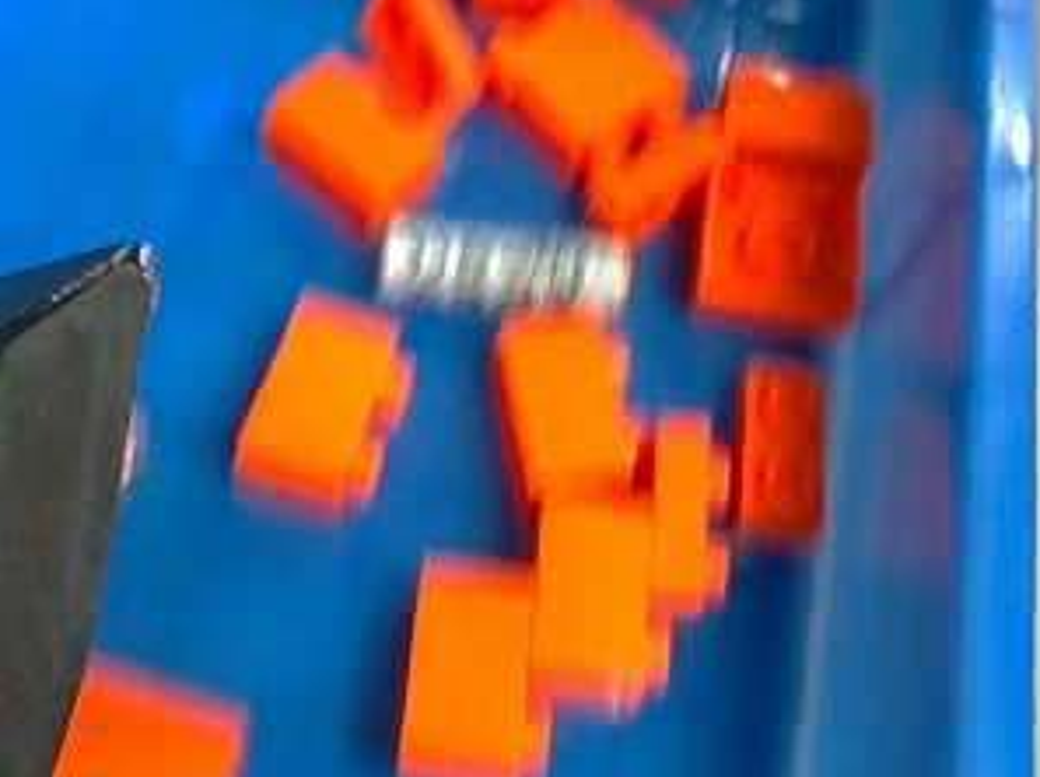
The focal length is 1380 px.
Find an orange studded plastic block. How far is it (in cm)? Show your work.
Pixel: (334, 393)
Opposite edges: (288, 500), (374, 312)
Span in pixels = √((374 − 288)² + (500 − 312)²) = 207 px
Actual span ≈ 3.4 cm
Depth = focal length × actual span ÷ span in pixels = 1380 × 3.4 ÷ 207 = 22.7 cm
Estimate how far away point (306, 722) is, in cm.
20.6
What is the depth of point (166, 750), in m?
0.192
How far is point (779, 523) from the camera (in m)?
0.224
